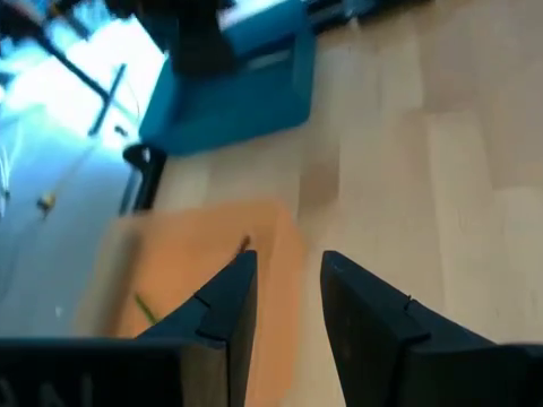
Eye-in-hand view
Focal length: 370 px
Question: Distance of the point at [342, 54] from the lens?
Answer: About 50.2 centimetres.

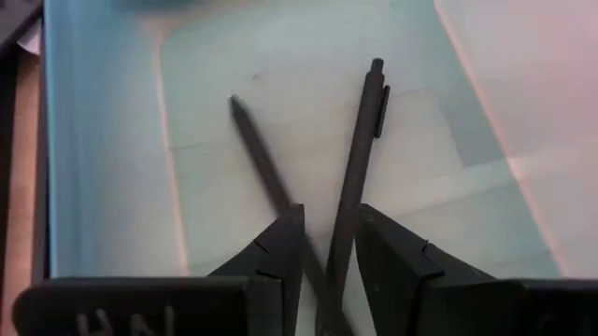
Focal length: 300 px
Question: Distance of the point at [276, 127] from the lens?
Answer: About 16.2 centimetres.

